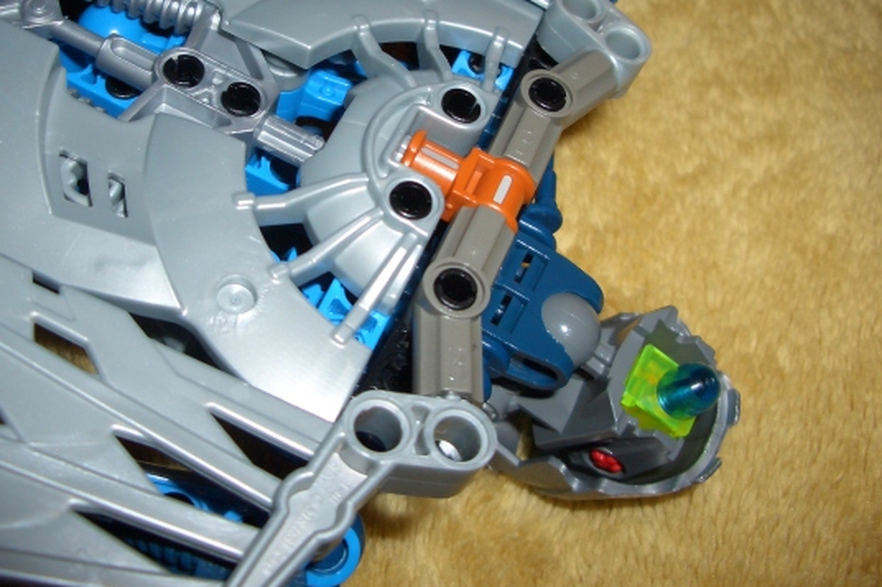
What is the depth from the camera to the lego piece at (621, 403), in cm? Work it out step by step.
Edges: (485, 407), (740, 407)
Actual size across the view ≈ 3.5 cm
Size in the image = 740 - 485 = 255 px
Focal length ≈ 1110 px
Distance = focal length × actual size / size in the image = 1110 × 3.5 / 255 = 15.2 cm
